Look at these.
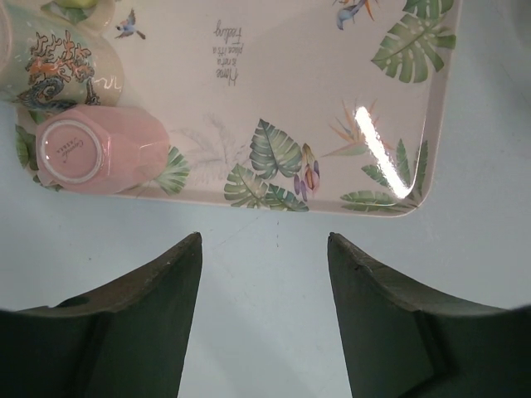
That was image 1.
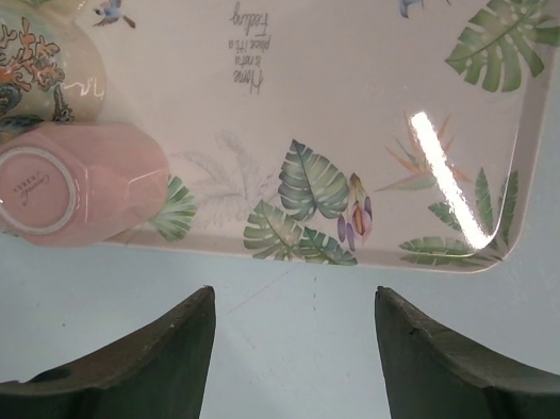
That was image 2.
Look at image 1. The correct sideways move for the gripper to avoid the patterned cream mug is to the right.
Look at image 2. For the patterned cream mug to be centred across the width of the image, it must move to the right.
